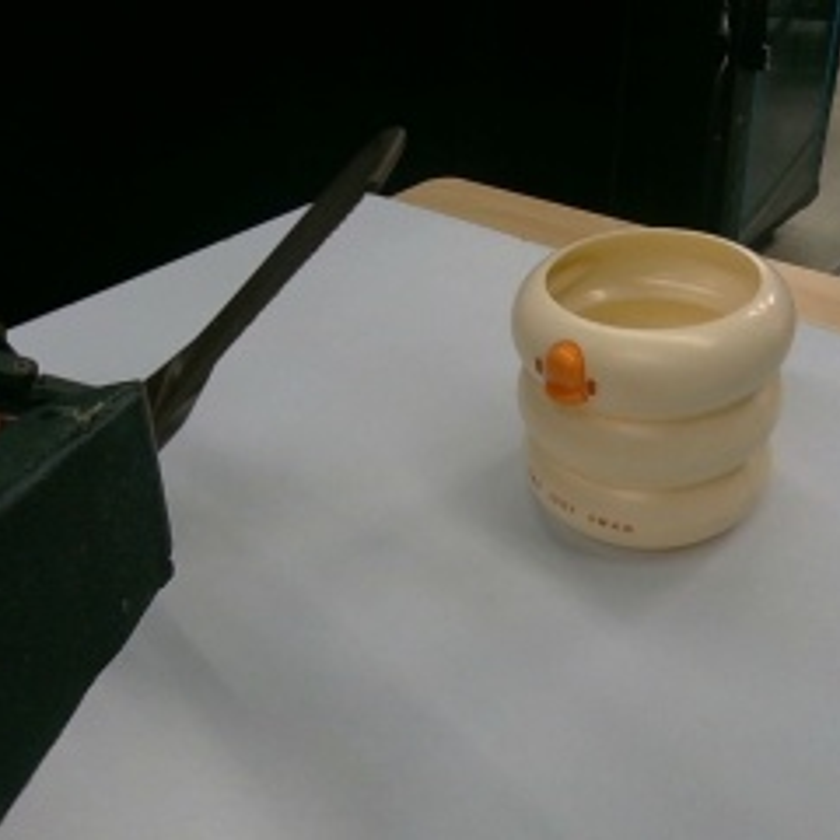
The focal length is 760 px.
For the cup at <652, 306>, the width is 9.5 cm.
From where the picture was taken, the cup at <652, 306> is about 31.8 cm away.
